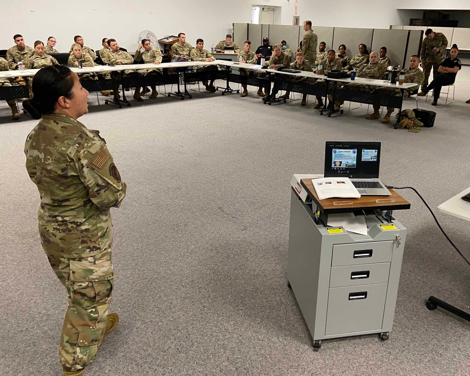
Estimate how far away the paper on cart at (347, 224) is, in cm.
180.7
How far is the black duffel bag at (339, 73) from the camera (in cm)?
667.2
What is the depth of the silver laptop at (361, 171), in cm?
201.6
